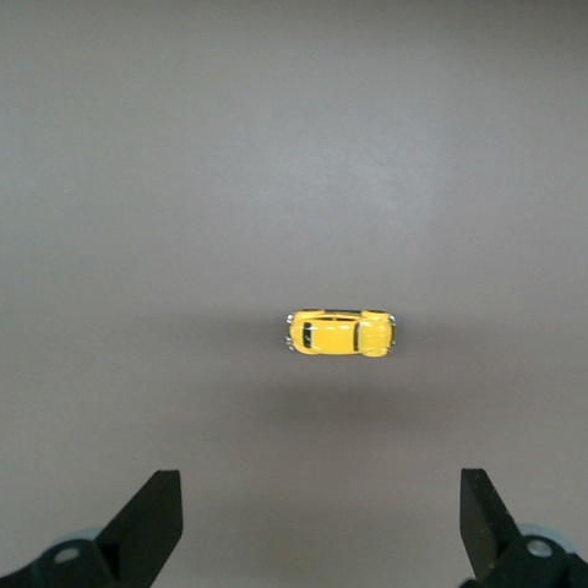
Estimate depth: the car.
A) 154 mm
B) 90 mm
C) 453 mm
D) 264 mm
C) 453 mm
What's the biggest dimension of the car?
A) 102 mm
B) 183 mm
A) 102 mm
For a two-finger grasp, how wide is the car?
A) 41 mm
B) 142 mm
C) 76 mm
A) 41 mm
